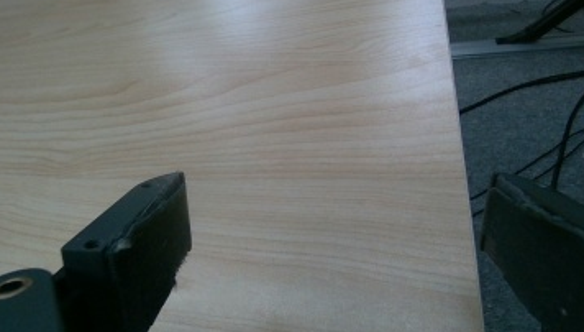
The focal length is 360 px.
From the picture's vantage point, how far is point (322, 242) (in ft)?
0.439

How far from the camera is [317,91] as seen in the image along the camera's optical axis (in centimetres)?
19.5

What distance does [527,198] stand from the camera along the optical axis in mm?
75

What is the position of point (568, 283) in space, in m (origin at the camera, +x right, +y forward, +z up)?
(0.051, 0.063, -0.022)

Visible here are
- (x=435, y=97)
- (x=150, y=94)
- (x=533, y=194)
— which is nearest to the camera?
(x=533, y=194)

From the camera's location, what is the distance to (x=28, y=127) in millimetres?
240

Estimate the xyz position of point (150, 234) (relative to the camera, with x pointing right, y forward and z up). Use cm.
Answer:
(-2.9, 7.5, -1.4)

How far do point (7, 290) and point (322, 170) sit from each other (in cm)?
11.5

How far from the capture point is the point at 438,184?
0.138 m

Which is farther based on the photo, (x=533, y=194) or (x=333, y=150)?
(x=333, y=150)

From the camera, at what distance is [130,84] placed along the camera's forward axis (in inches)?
9.76

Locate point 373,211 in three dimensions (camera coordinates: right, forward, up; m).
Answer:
(0.032, 0.137, -0.018)

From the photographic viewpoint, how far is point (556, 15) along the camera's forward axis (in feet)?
3.839

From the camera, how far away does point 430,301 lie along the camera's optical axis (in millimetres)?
110

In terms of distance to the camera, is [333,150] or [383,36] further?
[383,36]

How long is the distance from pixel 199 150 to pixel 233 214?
49mm

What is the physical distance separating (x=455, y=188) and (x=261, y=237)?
0.256 ft

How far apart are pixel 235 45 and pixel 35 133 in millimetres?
141

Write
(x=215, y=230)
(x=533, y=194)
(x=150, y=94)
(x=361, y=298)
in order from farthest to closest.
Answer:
(x=150, y=94) → (x=215, y=230) → (x=361, y=298) → (x=533, y=194)

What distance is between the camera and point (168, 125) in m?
0.205

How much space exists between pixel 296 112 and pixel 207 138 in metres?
0.049

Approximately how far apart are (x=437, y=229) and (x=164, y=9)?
1.008 ft

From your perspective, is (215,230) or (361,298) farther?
(215,230)
